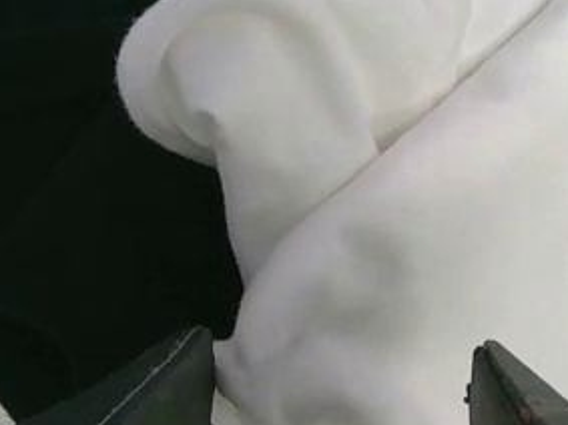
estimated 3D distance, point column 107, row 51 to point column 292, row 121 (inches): 2.0
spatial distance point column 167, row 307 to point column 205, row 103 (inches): 2.3
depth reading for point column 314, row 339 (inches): 7.1
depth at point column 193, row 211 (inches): 7.5
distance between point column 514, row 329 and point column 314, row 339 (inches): 2.4
